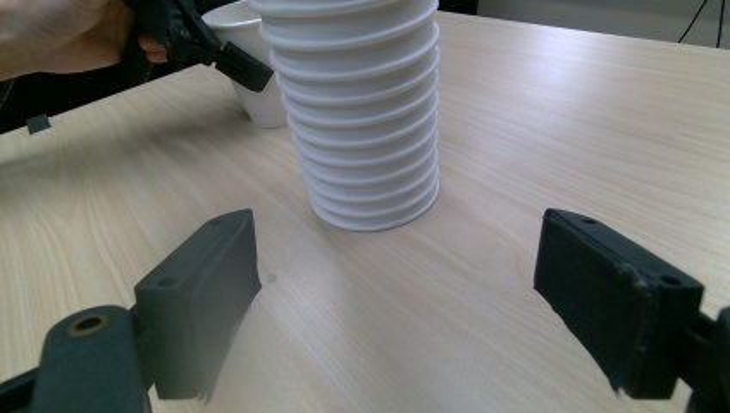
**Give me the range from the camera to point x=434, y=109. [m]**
I'd say 0.201 metres.

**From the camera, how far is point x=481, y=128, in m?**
Its depth is about 0.298 metres.

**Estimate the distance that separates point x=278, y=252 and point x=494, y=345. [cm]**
That's roughly 12.7 centimetres.

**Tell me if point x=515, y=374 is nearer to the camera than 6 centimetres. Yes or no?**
No.

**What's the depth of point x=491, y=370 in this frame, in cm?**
Maybe 15.3 centimetres.

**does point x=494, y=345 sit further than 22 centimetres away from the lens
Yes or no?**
No.

